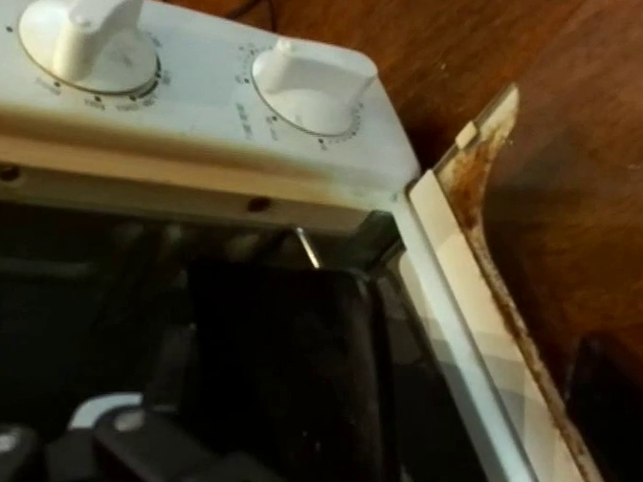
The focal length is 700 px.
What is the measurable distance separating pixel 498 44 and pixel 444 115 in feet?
0.106

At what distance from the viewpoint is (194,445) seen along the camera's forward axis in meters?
0.105

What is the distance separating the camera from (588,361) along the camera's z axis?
0.511ft

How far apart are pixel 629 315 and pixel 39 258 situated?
17.6cm

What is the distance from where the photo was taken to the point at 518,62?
0.256 m

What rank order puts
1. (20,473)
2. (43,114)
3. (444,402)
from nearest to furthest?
1. (20,473)
2. (43,114)
3. (444,402)

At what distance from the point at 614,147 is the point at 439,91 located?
0.268ft

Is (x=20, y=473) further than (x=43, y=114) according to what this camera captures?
No

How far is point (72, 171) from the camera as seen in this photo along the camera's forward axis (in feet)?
0.605

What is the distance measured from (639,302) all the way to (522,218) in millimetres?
50

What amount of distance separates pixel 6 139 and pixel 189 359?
0.084 m

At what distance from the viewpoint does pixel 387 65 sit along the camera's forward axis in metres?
0.315

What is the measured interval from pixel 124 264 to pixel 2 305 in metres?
0.042

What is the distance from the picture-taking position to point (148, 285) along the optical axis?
0.761 ft

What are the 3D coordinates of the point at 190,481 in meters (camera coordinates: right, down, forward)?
(-0.017, 0.032, 0.090)

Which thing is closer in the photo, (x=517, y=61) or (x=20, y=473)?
(x=20, y=473)

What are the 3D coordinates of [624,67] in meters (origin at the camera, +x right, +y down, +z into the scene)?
(0.089, -0.051, 0.224)

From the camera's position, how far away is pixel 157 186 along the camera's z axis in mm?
200

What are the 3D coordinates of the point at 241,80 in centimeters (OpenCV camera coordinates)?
(-2.7, -5.2, 23.2)

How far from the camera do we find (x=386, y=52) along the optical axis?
1.035 feet

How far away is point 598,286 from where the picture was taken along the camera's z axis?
224mm

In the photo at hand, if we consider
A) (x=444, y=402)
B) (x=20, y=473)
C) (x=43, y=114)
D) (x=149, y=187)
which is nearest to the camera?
(x=20, y=473)
